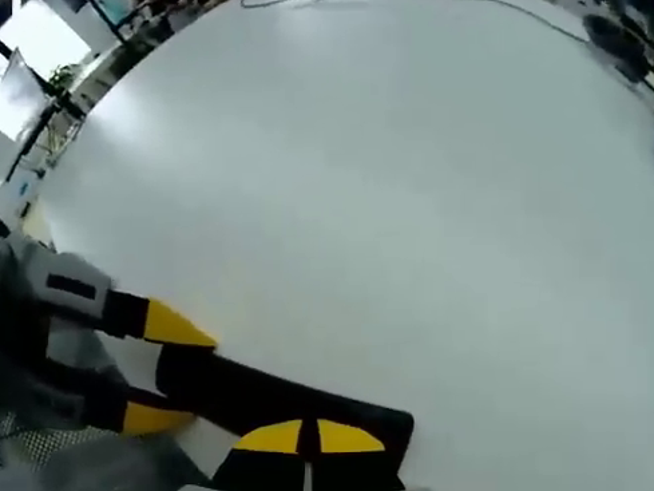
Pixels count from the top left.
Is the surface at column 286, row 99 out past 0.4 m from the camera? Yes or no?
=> no
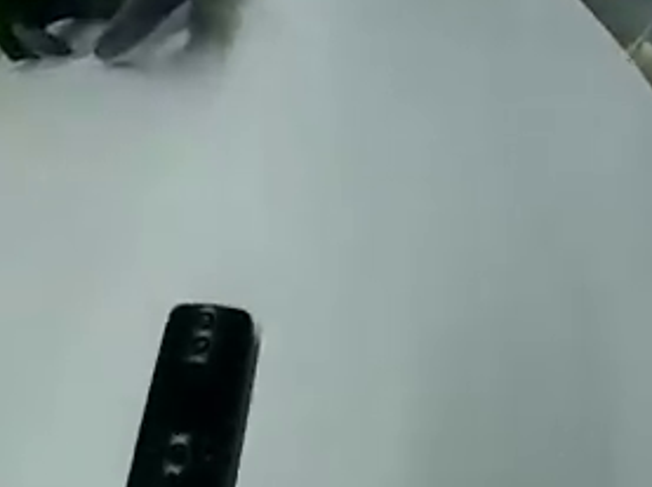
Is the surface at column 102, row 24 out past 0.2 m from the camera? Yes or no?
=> yes
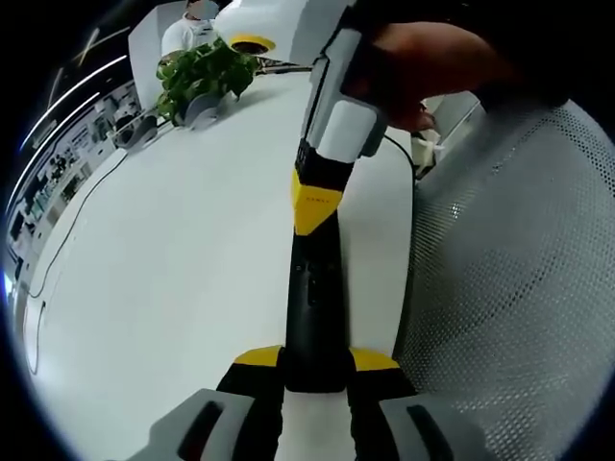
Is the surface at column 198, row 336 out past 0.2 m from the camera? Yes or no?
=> no
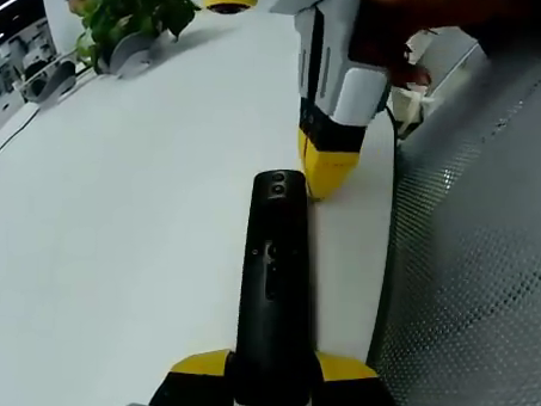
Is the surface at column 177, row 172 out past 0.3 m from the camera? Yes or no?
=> no
